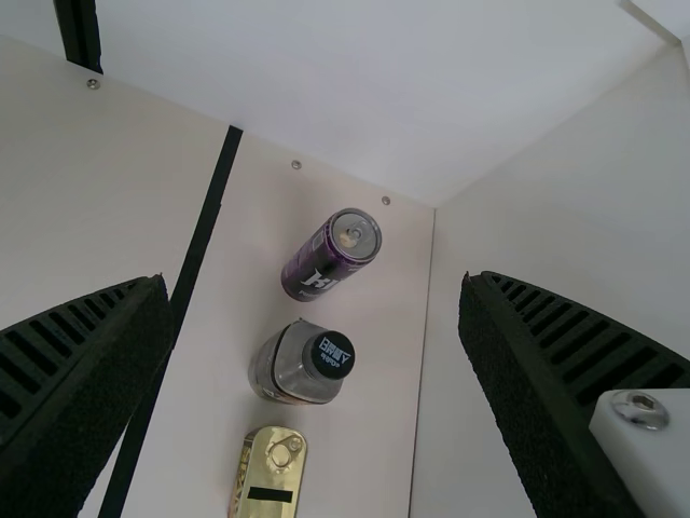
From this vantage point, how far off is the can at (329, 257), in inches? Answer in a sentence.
The depth of the can at (329, 257) is 15.6 inches.

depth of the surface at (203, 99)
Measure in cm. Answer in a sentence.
Looking through the camera, the surface at (203, 99) is about 51.9 centimetres away.

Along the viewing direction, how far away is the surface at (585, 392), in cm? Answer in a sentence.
The surface at (585, 392) appears at a camera distance of 7.0 centimetres.

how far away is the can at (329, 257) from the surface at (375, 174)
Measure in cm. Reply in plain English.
Straight-line distance, the surface at (375, 174) to the can at (329, 257): 24.2 centimetres.

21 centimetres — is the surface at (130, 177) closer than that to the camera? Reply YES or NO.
NO

